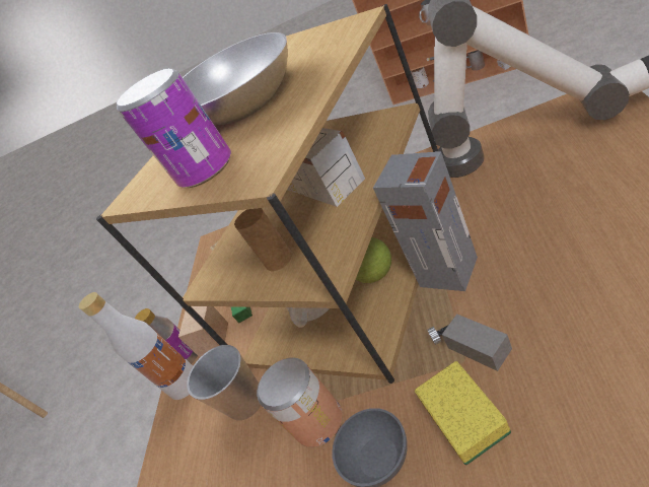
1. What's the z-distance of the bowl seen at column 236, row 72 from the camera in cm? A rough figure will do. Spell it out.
Seventy-three centimetres
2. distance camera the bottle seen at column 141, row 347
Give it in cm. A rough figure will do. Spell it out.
Seventy-seven centimetres
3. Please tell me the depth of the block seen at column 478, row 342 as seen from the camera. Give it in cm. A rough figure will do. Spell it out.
Sixty-four centimetres
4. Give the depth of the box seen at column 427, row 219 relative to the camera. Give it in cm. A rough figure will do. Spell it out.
Sixty-six centimetres
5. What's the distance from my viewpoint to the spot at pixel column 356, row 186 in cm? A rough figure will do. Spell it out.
Seventy-three centimetres
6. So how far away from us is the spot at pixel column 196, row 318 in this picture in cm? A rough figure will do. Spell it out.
Seventy-four centimetres
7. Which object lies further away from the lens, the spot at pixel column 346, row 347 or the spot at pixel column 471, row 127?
The spot at pixel column 471, row 127
